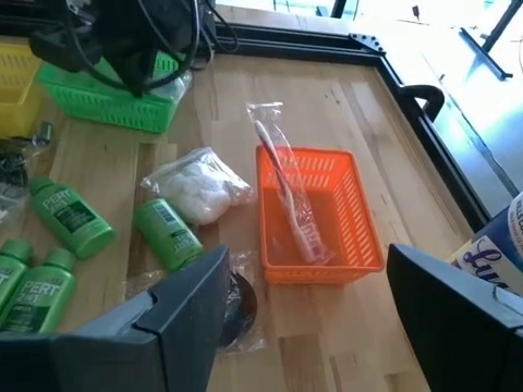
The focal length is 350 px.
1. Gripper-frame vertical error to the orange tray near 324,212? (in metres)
0.108 metres down
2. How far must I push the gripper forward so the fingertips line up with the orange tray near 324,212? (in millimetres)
About 283 millimetres
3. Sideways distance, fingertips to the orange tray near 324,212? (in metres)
0.039 metres right
